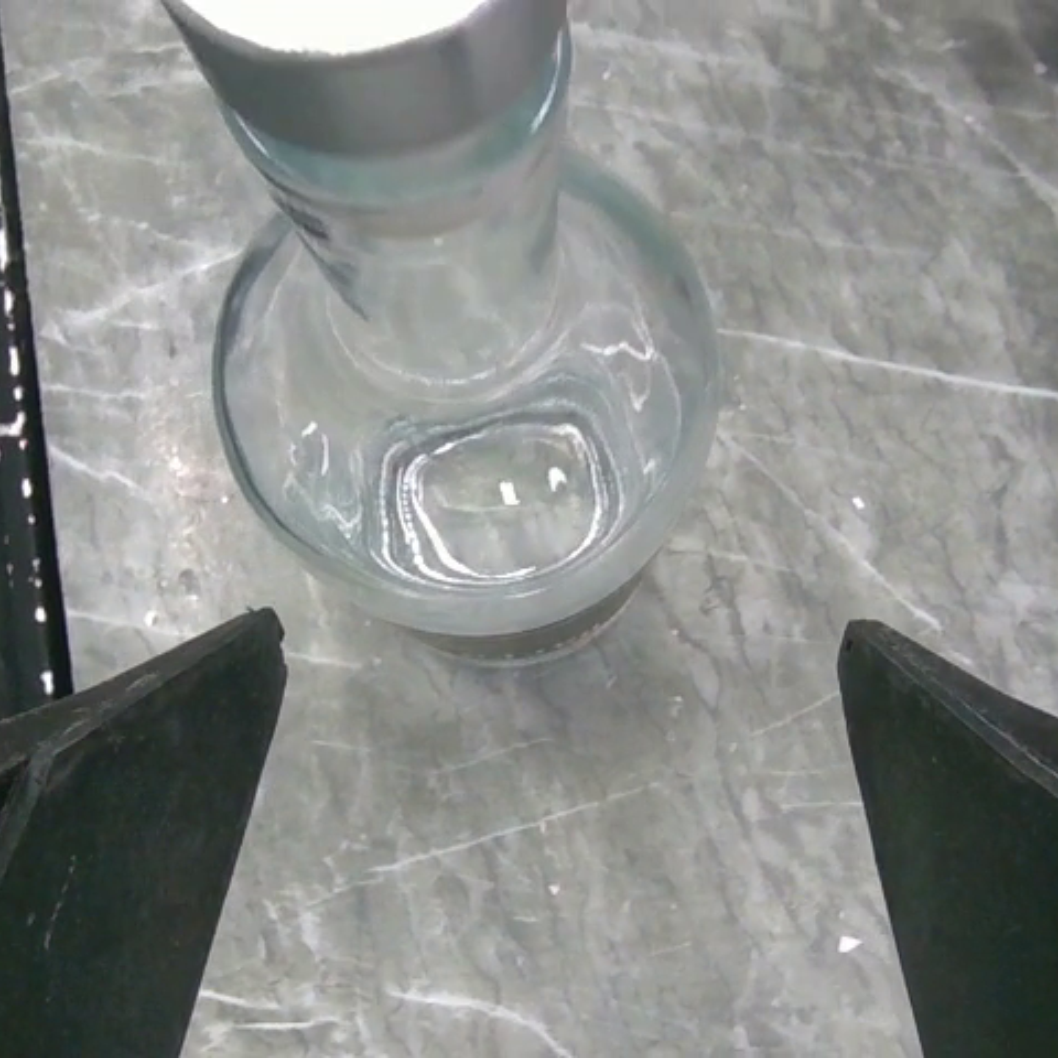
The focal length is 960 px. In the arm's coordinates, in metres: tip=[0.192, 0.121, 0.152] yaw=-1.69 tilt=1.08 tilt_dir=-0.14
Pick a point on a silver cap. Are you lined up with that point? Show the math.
Silver cap: pixel (391, 98)
Where the gripper would land if it went straight down: (557, 686)
Offset right in the picture: about -0.013 m
Offset up in the picture: about 0.033 m
Picture right, in the arm's axes = (cos(yaw), sin(yaw)) = (cos(-1.69), sin(-1.69)) = (-0.119, -0.993)
Picture up, in the arm's axes = (-sin(yaw), cos(yaw)) = (0.993, -0.119)
Move = offset right * picture right + offset up * picture up = -0.013 * (-0.119, -0.993) + 0.033 * (0.993, -0.119) = (0.034, 0.009) m
Goal = tip + move = (0.192, 0.121) + (0.034, 0.009) = (0.226, 0.130) m
Distance to move = sqrt(0.034^2 + 0.009^2) = 0.035 m
Lined up (within 0.02 m)? 0.035 >= 0.02, so no
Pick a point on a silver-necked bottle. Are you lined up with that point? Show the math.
Silver-necked bottle: pixel (408, 265)
Where the gripper would land if it went straight down: (557, 686)
Offset right in the picture: about -0.015 m
Offset up in the picture: about 0.031 m
Picture right, in the arm's axes = (cos(yaw), sin(yaw)) = (cos(-1.69), sin(-1.69)) = (-0.119, -0.993)
Picture up, in the arm's axes = (-sin(yaw), cos(yaw)) = (0.993, -0.119)
Move = offset right * picture right + offset up * picture up = -0.015 * (-0.119, -0.993) + 0.031 * (0.993, -0.119) = (0.033, 0.011) m
Goal = tip + move = (0.192, 0.121) + (0.033, 0.011) = (0.225, 0.132) m
Distance to move = sqrt(0.033^2 + 0.011^2) = 0.035 m
Lined up (within 0.02 m)? 0.035 >= 0.02, so no
